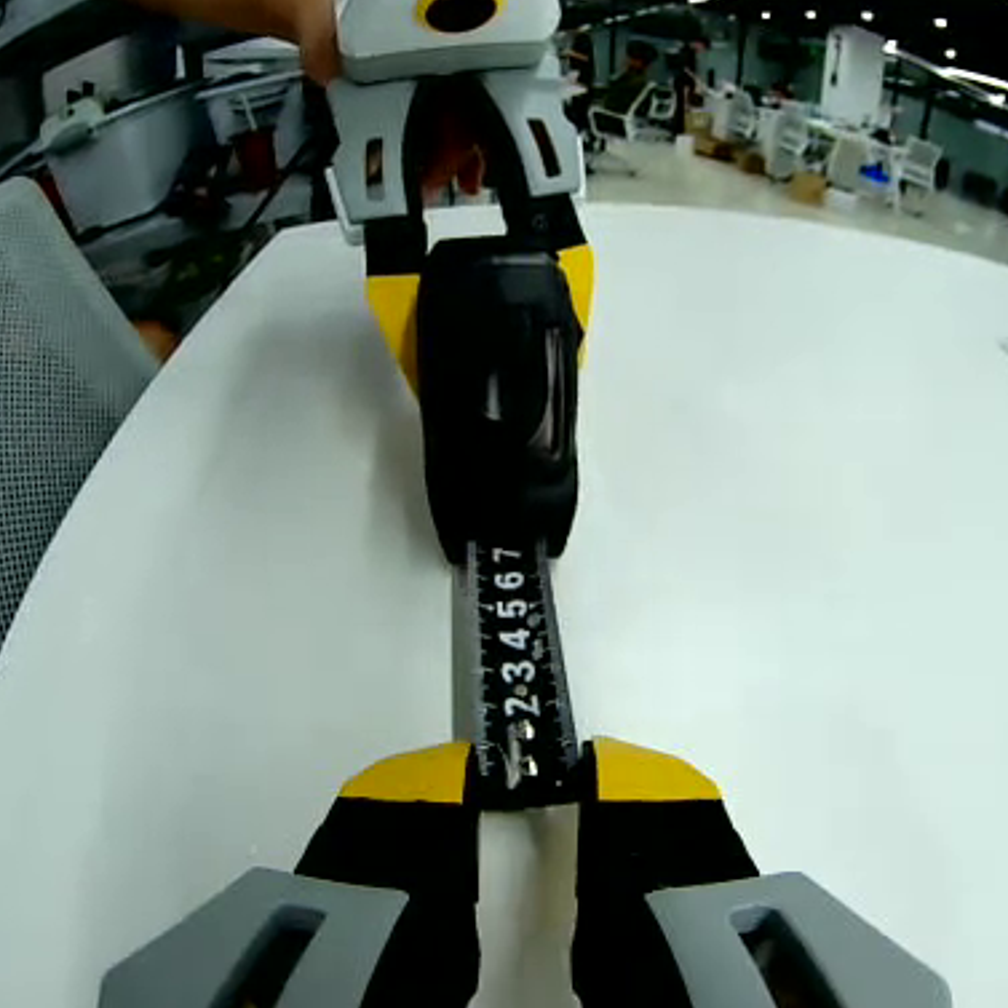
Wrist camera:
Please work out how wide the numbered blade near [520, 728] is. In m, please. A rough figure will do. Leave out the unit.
0.02
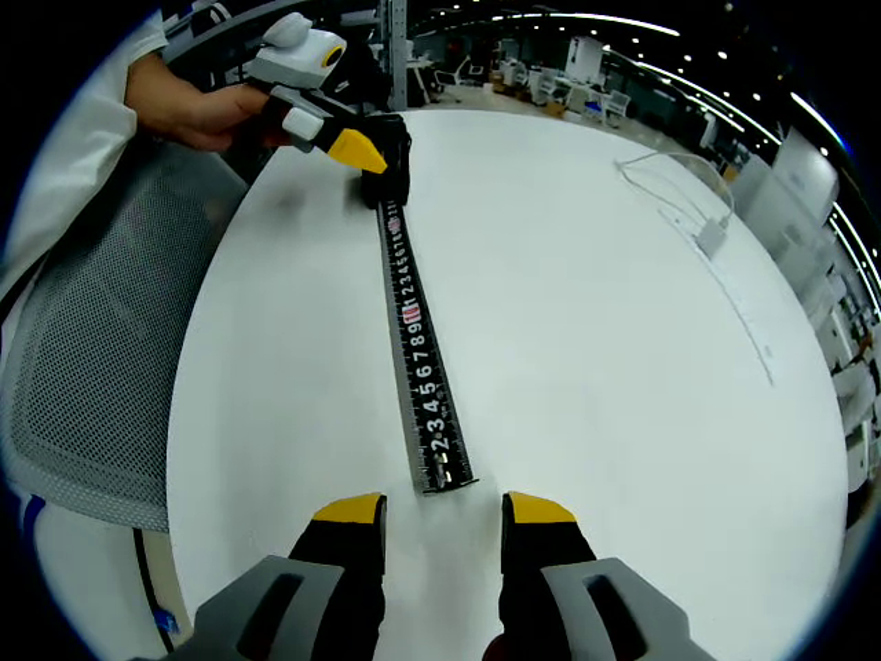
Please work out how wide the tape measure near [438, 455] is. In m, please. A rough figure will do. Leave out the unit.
0.03
